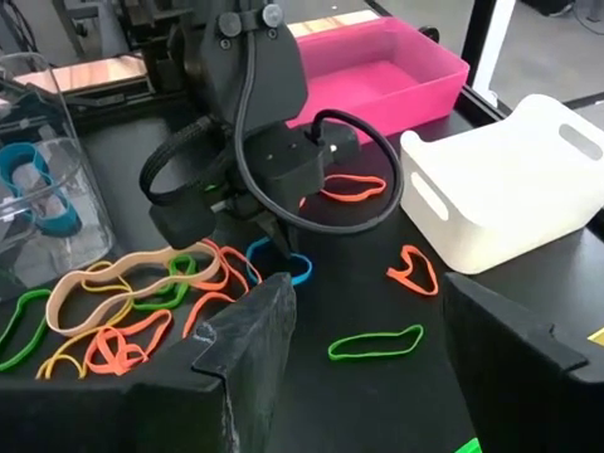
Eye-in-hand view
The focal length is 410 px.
Measure the white basket at (506, 188) for me, longest side.
a: 0.105 m b: 0.209 m c: 0.418 m
b
I need to know which is nearer the camera, the magenta basket at (385, 76) or the white basket at (506, 188).
a: the magenta basket b: the white basket
b
